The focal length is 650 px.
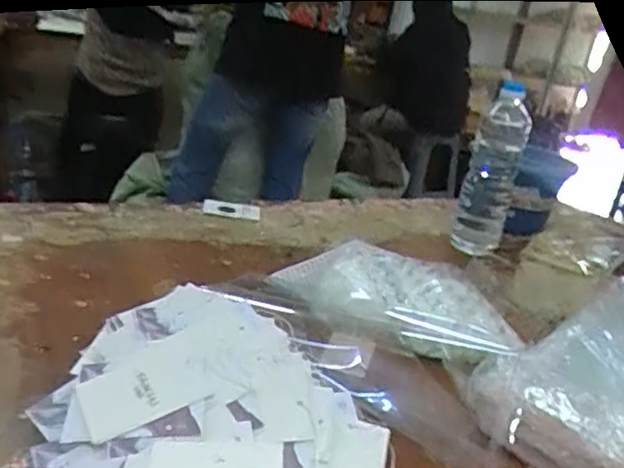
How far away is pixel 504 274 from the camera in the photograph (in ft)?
3.32

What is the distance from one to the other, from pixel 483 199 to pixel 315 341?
17.04 inches

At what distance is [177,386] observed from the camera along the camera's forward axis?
0.48 meters

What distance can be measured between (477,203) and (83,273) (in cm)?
60.5

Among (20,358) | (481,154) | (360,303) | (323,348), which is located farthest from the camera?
(481,154)

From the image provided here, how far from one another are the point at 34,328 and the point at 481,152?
0.70 m

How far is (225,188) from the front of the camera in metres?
2.39

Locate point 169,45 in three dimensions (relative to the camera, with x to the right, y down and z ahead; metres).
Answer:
(-0.477, -0.628, 2.155)

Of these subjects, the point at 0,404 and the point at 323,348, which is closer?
the point at 0,404

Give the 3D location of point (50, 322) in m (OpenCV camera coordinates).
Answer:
(-0.256, 0.087, 0.632)

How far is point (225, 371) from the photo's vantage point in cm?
49.5

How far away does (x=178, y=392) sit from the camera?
474 millimetres

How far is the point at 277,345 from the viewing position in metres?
0.59

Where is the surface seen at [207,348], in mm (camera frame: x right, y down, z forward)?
(-83, 91, 517)

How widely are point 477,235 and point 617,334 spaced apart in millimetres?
370

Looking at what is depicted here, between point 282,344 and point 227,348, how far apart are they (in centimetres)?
9.1

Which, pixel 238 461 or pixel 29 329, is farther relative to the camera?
pixel 29 329

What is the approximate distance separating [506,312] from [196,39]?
5.696 ft

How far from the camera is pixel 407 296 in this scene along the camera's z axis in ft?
2.49

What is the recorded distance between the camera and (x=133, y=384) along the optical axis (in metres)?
0.48

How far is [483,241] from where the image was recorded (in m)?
1.05

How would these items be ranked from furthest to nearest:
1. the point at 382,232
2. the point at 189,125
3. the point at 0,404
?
the point at 189,125 → the point at 382,232 → the point at 0,404

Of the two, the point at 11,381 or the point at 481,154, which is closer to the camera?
the point at 11,381
